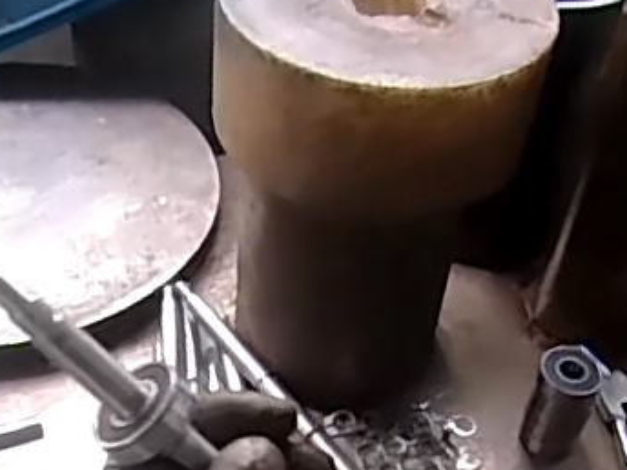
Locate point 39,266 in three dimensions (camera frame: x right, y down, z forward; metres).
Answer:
(-0.155, 0.018, 0.574)

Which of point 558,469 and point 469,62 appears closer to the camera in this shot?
point 469,62

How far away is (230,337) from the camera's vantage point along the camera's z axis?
547 millimetres

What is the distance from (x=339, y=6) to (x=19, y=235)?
0.27 metres

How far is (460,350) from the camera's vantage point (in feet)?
1.89

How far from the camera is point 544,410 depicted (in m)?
0.52

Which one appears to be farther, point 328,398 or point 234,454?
point 328,398

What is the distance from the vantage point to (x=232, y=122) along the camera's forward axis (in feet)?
1.44

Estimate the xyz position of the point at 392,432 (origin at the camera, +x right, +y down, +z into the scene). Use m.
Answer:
(0.042, 0.104, 0.529)

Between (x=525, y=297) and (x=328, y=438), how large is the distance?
0.17 m

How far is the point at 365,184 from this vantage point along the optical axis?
421 millimetres

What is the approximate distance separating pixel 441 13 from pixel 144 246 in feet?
0.80

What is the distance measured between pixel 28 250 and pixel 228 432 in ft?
0.98

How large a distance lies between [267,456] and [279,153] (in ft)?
0.52

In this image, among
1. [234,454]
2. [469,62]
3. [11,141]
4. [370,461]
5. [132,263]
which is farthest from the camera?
[11,141]

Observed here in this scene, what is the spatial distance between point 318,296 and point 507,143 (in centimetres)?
12.5

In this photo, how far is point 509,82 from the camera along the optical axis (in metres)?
0.40

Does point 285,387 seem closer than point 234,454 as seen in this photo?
No

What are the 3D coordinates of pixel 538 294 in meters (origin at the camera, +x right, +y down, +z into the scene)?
(0.135, 0.036, 0.603)

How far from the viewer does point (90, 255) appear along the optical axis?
0.58m

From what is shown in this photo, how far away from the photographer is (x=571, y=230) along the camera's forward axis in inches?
22.06

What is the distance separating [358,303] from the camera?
20.05 inches

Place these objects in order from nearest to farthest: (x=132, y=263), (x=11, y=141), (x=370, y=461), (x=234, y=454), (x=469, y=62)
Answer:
(x=234, y=454), (x=469, y=62), (x=370, y=461), (x=132, y=263), (x=11, y=141)
